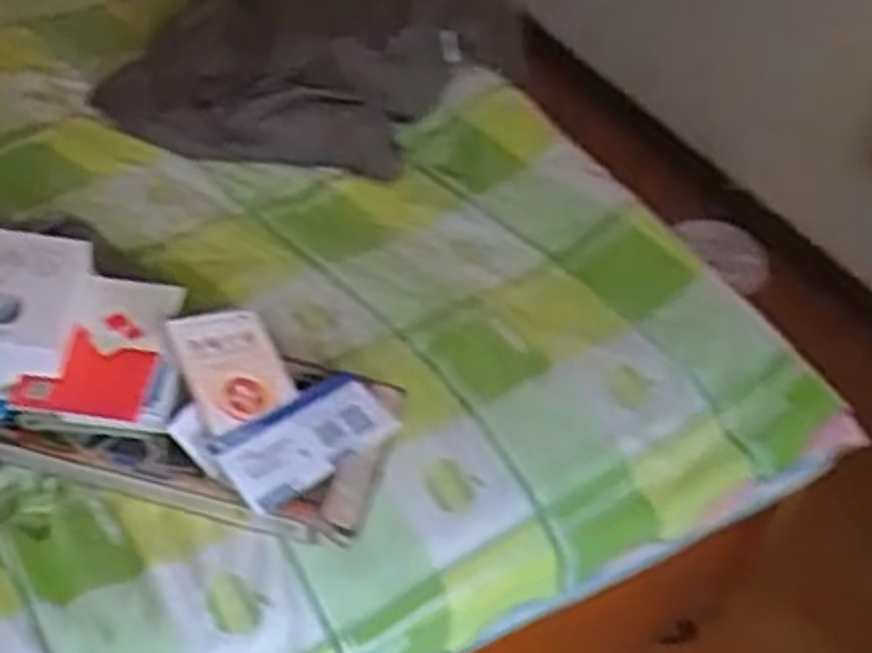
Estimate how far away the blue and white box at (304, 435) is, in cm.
128.6
